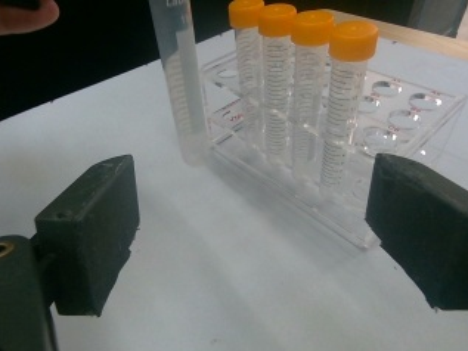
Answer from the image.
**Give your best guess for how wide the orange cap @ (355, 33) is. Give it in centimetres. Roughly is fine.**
2 centimetres.

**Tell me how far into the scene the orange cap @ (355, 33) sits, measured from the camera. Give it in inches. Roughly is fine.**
6 inches.

